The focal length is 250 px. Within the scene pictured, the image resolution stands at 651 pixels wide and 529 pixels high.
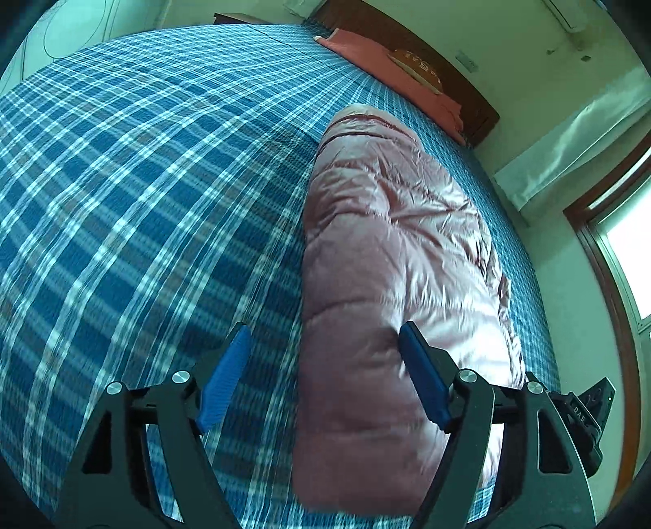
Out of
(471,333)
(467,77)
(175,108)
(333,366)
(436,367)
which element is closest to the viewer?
(436,367)

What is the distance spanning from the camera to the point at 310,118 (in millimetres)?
315

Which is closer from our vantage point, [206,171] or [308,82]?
[206,171]

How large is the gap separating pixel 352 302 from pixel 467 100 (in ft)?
5.832

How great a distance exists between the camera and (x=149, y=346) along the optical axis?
10.8 centimetres

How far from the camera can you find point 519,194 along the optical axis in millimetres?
688

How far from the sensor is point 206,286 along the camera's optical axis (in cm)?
14.3

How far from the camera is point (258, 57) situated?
36.9 cm

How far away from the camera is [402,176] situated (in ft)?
0.606

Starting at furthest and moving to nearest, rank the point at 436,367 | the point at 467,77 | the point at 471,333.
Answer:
1. the point at 467,77
2. the point at 471,333
3. the point at 436,367

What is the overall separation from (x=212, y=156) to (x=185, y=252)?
4.01 inches

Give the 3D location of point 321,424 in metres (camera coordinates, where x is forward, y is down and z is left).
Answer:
(0.095, 0.071, 0.002)

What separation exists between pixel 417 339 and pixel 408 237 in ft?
0.275

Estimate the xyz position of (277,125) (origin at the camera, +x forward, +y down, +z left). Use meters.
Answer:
(0.266, -0.171, 0.058)

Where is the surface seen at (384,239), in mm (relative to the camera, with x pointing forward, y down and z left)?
(145, -16, -35)

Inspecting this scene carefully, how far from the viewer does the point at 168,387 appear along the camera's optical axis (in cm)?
6.3

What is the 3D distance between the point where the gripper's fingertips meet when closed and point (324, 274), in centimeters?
3.0

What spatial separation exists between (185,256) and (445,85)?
1.718m

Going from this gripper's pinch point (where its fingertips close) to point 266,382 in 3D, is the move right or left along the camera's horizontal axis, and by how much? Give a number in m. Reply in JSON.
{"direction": "left", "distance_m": 0.035}

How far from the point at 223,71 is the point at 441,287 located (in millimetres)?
418

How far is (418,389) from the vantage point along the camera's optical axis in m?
0.081

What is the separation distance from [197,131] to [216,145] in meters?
0.029

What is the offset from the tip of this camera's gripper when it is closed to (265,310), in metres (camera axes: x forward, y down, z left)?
(0.027, -0.005, 0.039)

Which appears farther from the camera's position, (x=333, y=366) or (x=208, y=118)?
(x=208, y=118)

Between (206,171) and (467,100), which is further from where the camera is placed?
(467,100)

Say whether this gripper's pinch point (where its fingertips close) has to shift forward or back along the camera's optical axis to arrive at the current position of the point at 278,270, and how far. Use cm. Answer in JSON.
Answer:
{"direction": "forward", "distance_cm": 4.7}

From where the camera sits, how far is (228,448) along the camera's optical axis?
0.338 ft
